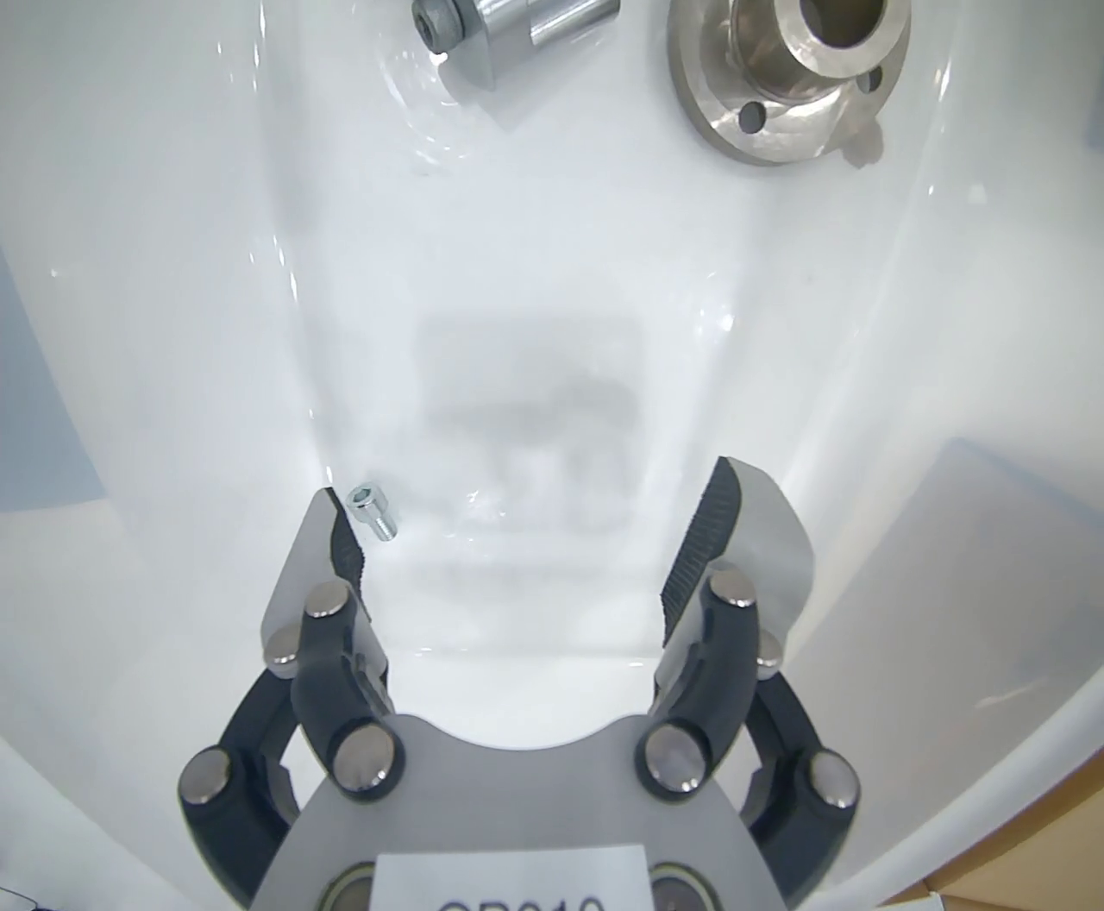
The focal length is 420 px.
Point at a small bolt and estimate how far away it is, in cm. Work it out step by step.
Location: (372, 512)
Opposite edges: (353, 488), (395, 536)
Span in the image = √((395 − 353)² + (536 − 488)²) = 64 px
Real span ≈ 2.4 cm
Distance = focal length × real span ÷ span in the image = 420 × 2.4 ÷ 64 = 15.8 cm
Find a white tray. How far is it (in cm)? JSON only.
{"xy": [905, 361], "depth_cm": 13.3}
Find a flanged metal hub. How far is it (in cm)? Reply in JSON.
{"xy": [791, 79], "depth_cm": 8.2}
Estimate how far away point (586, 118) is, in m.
0.100
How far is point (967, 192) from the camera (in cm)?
10.7
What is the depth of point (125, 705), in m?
0.204
